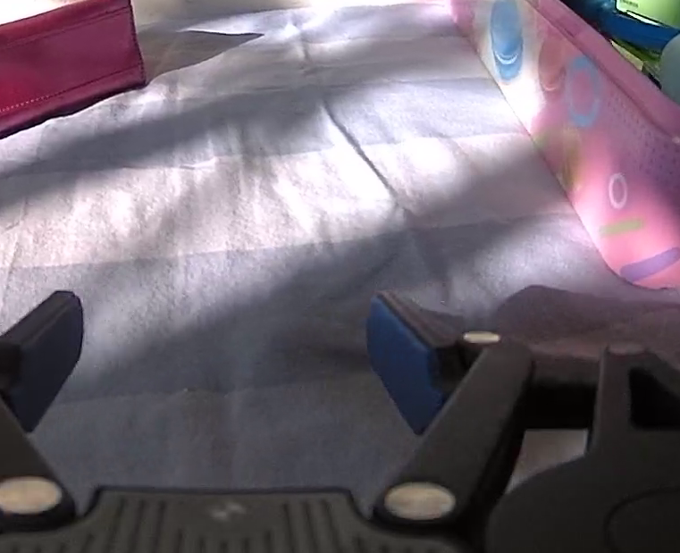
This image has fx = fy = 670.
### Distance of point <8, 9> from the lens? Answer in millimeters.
378mm, roughly.

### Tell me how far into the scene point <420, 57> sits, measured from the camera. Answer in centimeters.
About 37.1cm from the camera.

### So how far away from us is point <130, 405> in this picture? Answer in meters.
It's roughly 0.191m from the lens.

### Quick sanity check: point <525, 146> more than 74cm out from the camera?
No

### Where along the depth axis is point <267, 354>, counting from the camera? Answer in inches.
It's 8.2in away.

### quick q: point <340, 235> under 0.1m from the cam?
No

